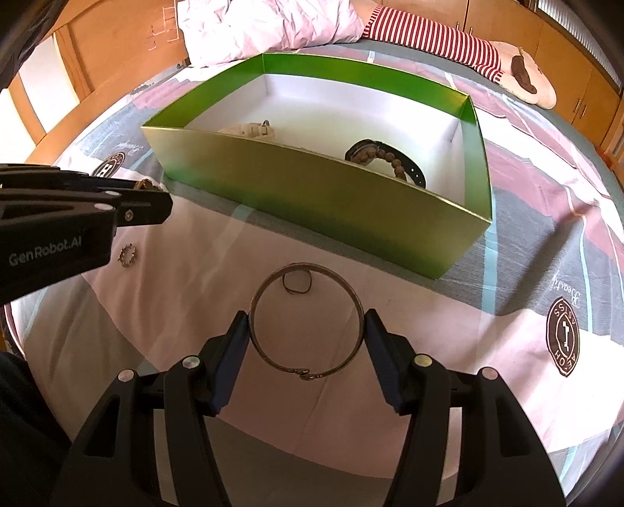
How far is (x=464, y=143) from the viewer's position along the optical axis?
17.6cm

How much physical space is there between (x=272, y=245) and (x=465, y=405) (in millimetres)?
153

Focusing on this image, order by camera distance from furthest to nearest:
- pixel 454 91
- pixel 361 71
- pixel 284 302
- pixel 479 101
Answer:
1. pixel 479 101
2. pixel 361 71
3. pixel 454 91
4. pixel 284 302

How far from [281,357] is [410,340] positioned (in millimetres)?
82

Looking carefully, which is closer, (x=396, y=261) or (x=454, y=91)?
(x=396, y=261)

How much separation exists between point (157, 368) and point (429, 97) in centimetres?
36.5

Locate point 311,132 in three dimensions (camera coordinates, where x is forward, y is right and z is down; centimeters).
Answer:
(24.2, 0.4, -13.3)

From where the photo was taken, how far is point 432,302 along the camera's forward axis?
148 mm

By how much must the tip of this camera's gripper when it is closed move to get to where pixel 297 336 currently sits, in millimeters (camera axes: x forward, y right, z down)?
(13, -7, 14)

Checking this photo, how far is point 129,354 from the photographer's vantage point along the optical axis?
131 mm

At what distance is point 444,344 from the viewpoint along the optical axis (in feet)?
0.435

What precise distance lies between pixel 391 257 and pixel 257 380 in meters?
0.118

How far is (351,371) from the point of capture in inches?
5.12

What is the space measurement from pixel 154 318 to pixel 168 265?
0.145 ft

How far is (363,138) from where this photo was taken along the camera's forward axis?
9.31 inches

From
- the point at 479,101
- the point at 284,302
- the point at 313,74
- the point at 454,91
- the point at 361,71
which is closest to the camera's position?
the point at 284,302

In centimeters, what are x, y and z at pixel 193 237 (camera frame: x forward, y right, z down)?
(17.9, -9.3, -1.3)

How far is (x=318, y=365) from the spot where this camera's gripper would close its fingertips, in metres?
0.031

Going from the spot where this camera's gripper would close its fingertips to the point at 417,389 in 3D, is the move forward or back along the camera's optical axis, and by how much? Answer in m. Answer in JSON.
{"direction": "back", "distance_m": 0.066}

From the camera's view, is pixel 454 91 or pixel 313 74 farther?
pixel 313 74

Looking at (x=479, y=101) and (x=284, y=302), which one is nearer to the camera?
(x=284, y=302)

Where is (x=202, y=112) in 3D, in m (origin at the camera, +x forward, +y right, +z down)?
(0.216, -0.118, -0.158)

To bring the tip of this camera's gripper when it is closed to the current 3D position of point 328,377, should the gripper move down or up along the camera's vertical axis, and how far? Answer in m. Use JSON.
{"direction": "down", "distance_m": 0.037}

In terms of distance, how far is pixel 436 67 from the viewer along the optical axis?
17.26 inches

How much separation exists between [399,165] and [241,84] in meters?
0.230

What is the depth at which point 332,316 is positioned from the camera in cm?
14.7

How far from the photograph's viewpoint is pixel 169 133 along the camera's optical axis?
14.8 cm
